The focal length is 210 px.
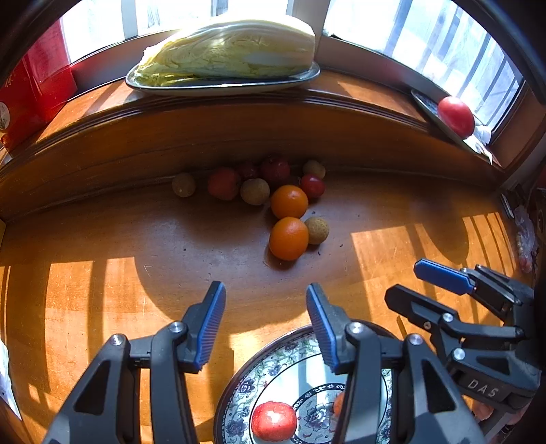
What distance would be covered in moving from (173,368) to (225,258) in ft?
0.410

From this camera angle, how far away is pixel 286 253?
0.538 feet

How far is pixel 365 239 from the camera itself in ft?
0.663

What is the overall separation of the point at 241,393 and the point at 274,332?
0.056 meters

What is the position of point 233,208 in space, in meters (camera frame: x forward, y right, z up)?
(0.200, -0.030, 0.024)

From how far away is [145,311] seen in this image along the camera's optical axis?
5.76 inches

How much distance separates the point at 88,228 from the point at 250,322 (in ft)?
0.647

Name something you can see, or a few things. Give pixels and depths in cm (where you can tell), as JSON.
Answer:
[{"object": "tomato", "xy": [456, 116]}, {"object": "napa cabbage", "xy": [229, 55], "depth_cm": 10.6}, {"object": "small red fruit", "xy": [273, 421]}, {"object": "blue-patterned plate", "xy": [259, 383], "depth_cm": 12.5}]

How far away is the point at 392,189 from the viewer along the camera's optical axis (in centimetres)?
24.4

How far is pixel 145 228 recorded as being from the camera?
180mm

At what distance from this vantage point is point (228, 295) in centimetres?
16.3

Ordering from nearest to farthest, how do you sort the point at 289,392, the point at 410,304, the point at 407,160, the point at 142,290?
the point at 410,304 < the point at 289,392 < the point at 142,290 < the point at 407,160

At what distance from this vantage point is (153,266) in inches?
6.49

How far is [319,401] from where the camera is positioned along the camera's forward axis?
0.404ft

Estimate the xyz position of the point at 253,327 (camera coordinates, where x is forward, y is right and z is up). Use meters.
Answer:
(0.153, -0.008, -0.074)

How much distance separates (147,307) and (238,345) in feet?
0.269

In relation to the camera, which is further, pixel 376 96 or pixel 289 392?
pixel 376 96

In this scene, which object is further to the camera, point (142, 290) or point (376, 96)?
point (376, 96)
